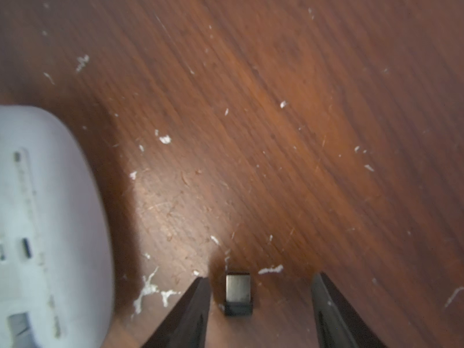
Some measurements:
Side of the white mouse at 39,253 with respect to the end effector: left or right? left
